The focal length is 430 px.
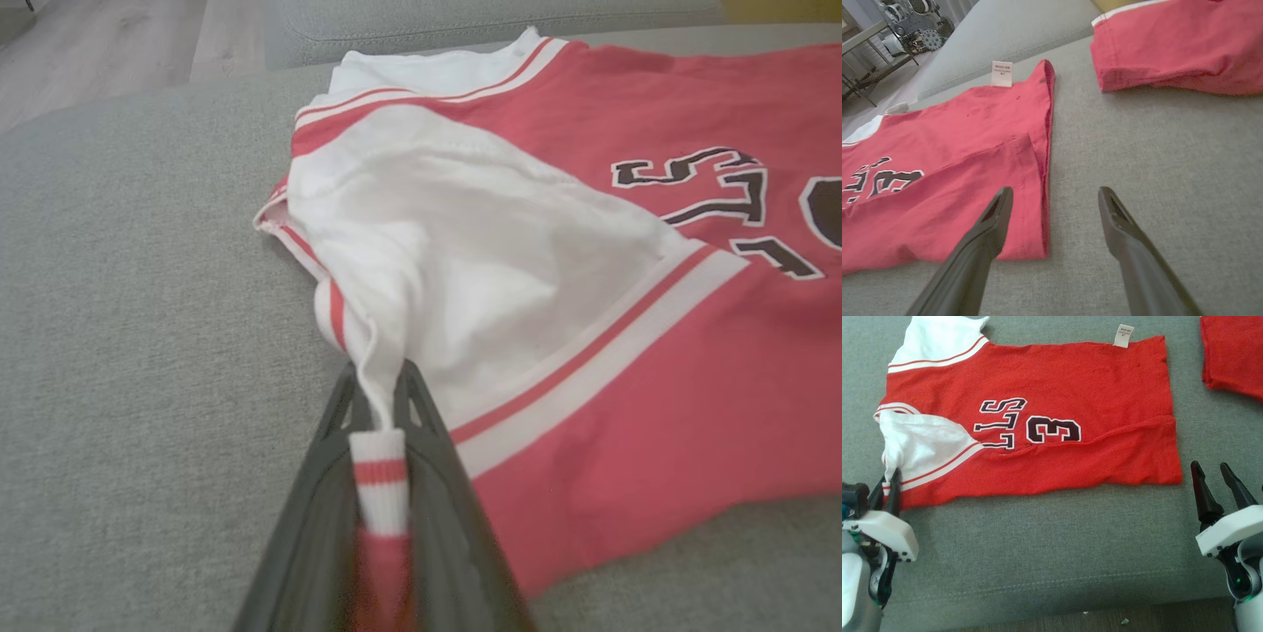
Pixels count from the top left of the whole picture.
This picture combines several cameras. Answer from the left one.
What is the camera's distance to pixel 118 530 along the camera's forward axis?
0.109m

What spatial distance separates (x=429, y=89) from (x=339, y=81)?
59 mm

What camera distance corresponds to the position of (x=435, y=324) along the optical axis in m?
0.126

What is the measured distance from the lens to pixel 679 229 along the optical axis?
0.176m

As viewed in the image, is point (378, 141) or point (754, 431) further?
point (378, 141)

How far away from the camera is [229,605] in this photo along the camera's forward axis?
0.331ft

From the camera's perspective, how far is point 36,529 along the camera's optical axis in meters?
0.108

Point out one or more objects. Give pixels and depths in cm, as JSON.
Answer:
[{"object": "garment", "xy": [695, 263], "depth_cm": 14.3}, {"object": "striped hem", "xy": [379, 474], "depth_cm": 7.2}]

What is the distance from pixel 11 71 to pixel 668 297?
188.5 centimetres

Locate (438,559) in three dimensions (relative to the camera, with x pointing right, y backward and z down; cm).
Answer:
(0.3, -6.0, 3.5)

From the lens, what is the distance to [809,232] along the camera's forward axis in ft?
0.587

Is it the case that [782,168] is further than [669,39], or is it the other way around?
[669,39]

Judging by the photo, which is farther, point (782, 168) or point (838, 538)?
point (782, 168)

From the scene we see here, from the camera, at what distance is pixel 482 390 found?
126 mm

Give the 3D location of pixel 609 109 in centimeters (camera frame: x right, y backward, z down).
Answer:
(9.6, -23.1, -10.5)

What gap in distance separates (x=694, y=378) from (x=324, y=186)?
12.9 centimetres

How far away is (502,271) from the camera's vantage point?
0.448 feet

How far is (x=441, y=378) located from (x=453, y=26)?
0.473 metres
